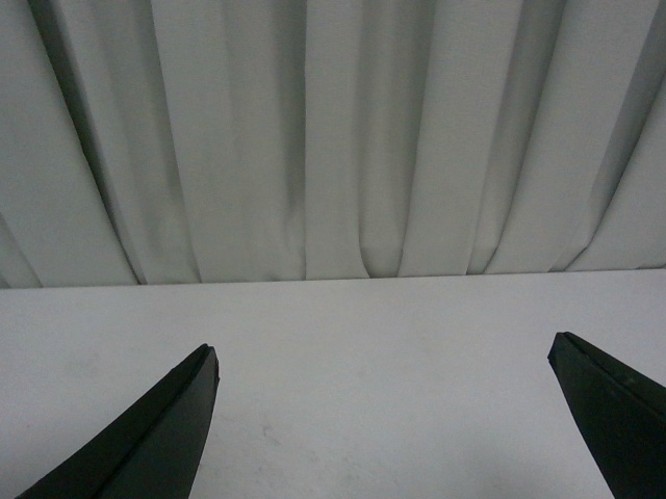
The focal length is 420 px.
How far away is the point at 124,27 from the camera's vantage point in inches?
15.82

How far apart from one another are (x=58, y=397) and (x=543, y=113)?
0.58 metres

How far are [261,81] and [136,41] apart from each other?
12.9cm

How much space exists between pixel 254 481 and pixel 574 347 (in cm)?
31.6

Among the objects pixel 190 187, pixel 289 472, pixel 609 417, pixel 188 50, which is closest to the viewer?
pixel 609 417

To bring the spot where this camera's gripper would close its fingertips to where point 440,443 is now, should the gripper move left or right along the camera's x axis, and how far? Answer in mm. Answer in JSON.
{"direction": "right", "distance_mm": 87}

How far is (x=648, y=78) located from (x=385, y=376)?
42.3 centimetres

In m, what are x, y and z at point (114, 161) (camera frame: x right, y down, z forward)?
(-0.248, -0.105, 0.467)

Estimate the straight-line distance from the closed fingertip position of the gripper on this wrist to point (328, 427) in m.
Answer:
0.31

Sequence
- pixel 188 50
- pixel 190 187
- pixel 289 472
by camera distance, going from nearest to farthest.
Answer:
pixel 289 472 → pixel 188 50 → pixel 190 187

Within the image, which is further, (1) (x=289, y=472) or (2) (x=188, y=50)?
(2) (x=188, y=50)

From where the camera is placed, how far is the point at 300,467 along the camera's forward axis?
0.35 meters

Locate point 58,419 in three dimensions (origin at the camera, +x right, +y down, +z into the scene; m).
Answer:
(-0.261, 0.157, 0.390)

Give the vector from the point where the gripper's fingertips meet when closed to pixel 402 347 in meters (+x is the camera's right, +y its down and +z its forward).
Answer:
(0.070, 0.084, 0.372)

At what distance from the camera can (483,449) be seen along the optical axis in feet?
1.18

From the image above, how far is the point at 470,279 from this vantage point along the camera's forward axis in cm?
59.0

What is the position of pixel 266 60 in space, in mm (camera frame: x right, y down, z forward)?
(-67, -195, 414)

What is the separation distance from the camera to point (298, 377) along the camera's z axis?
43.3 centimetres

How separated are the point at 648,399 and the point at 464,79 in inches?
15.75

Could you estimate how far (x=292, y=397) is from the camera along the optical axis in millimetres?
409

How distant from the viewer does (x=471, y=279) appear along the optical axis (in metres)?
0.59

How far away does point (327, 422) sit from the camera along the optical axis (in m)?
0.38

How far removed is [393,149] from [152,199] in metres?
0.30

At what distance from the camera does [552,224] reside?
525 mm

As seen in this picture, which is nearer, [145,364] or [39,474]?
[39,474]

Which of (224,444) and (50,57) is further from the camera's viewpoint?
(50,57)

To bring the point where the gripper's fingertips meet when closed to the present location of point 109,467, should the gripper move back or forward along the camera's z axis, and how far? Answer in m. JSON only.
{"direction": "back", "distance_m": 0.038}
